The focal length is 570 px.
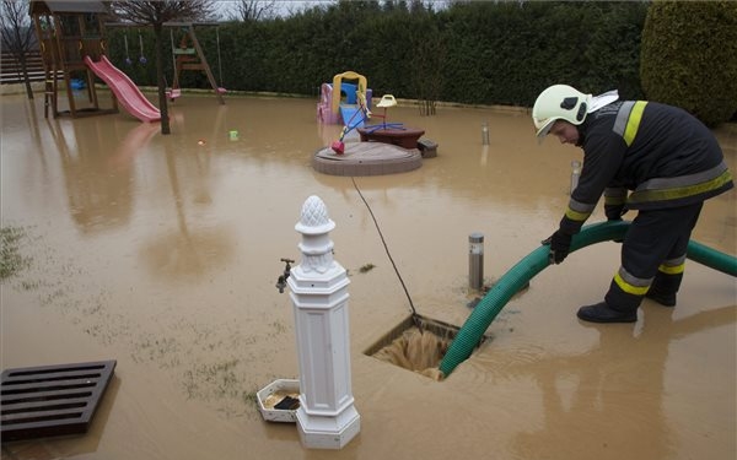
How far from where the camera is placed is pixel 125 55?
937 inches

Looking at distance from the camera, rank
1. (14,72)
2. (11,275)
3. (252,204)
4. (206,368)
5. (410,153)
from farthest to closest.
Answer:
(14,72) > (410,153) > (252,204) > (11,275) > (206,368)

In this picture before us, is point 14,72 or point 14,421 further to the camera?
point 14,72

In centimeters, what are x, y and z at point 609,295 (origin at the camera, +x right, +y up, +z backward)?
(164, -44, -390)

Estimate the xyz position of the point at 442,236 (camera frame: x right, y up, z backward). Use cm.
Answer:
(73, -6, -567)

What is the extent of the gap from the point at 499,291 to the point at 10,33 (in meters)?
27.9

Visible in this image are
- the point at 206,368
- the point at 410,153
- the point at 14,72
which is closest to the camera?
the point at 206,368

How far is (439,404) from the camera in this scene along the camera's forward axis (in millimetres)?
3102

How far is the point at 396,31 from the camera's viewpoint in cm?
1614

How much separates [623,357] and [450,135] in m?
8.38

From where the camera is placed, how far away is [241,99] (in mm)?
19484

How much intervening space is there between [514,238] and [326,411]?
332 cm

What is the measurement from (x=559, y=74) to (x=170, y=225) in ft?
34.2

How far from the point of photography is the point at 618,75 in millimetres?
12633

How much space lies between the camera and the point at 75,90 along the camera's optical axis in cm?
2361

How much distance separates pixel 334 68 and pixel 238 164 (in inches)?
379

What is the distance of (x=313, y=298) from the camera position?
2.52m

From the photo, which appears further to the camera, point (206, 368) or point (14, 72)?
point (14, 72)

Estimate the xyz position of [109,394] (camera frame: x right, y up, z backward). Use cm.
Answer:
(-149, -95, -331)

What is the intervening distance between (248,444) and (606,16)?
12.6 meters

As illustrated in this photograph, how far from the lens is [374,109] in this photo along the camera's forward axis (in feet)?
52.4

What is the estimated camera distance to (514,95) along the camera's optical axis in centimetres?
1445
